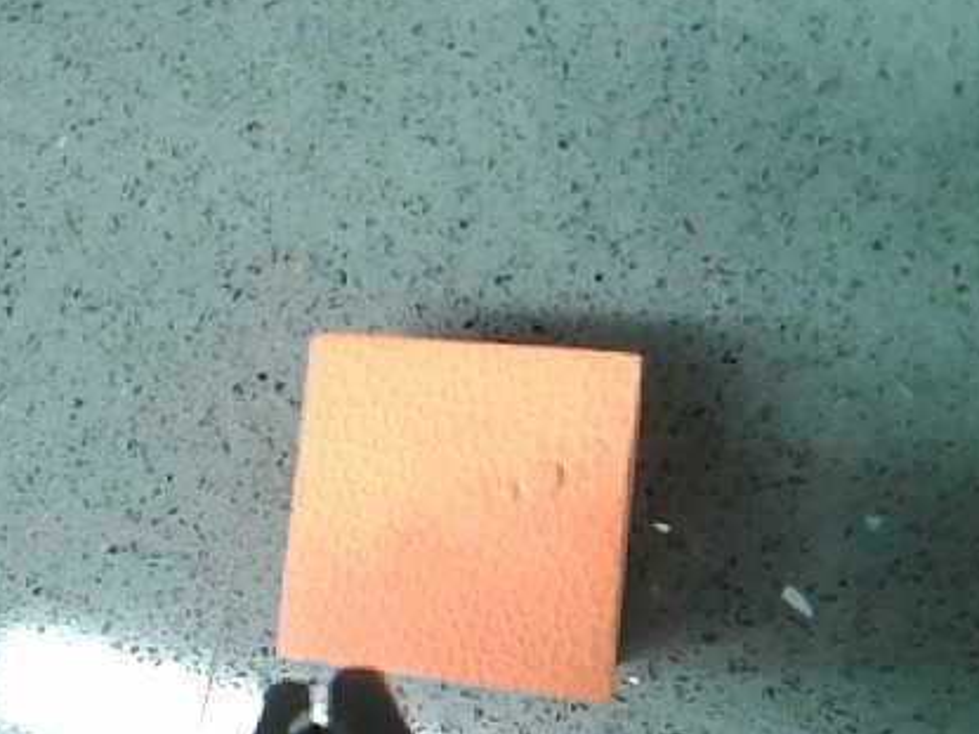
The span of the cube near 461,513 from edge to edge is 58 mm.
The camera is separated from the cube near 461,513 by 203 mm.
